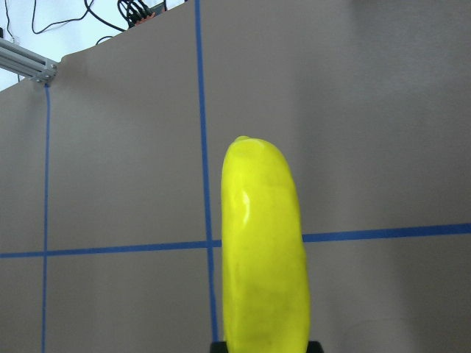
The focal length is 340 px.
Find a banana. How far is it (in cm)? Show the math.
Location: (266, 286)
Opposite edges: (222, 245), (303, 244)
Apparent size = √((303 - 222)² + (245 - 244)²) = 81 px
Real size ≈ 2.7 cm
Distance = focal length · real size / apparent size = 340 · 2.7 / 81 = 11.3 cm
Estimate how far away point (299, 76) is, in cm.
45.5
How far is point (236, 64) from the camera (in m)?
0.507
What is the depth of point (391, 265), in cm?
37.6
